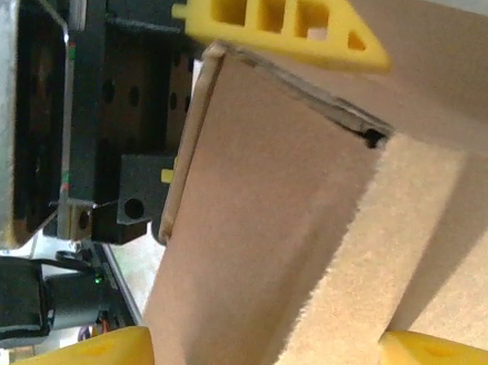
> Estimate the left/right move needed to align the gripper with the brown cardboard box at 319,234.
right 0.008 metres
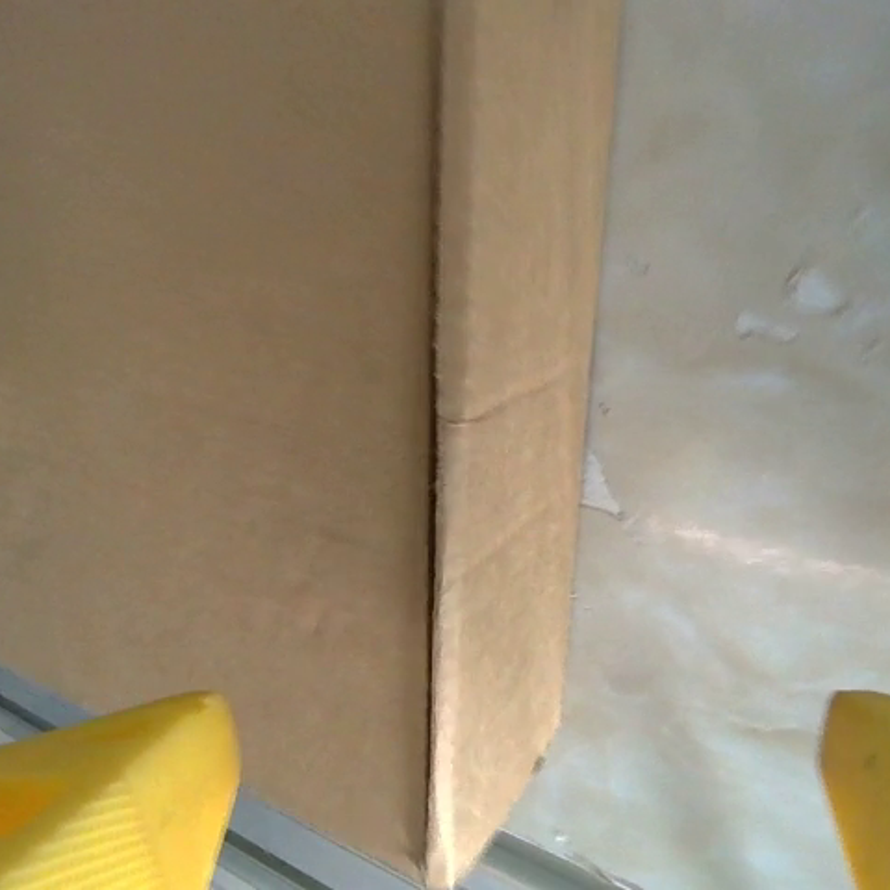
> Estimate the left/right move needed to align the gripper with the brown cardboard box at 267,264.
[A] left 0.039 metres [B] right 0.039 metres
A
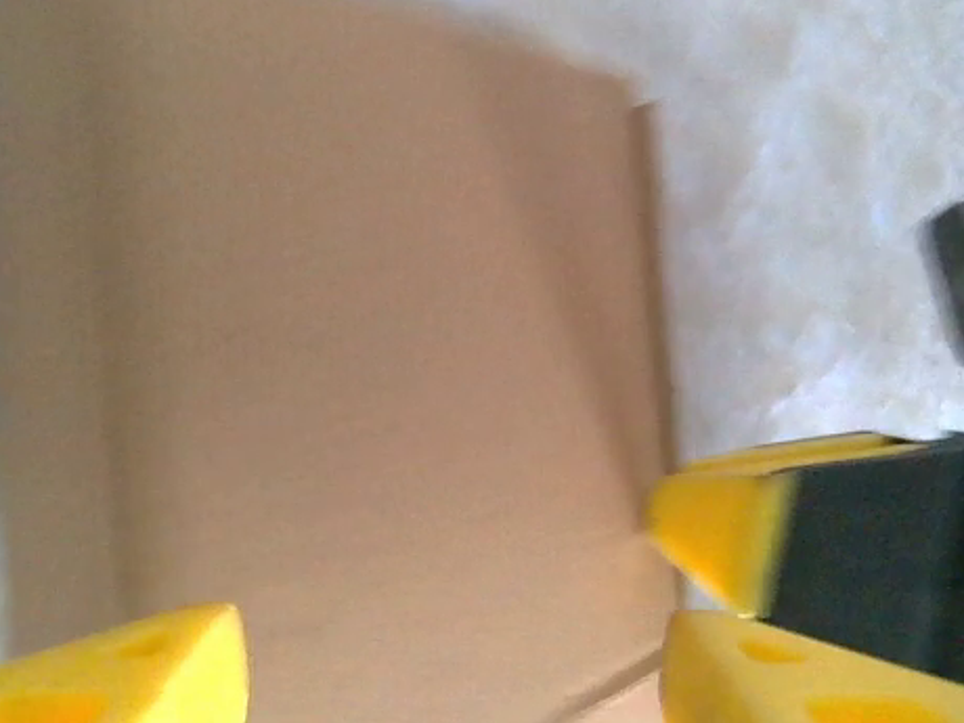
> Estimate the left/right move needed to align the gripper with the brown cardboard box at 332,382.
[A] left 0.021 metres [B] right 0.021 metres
A
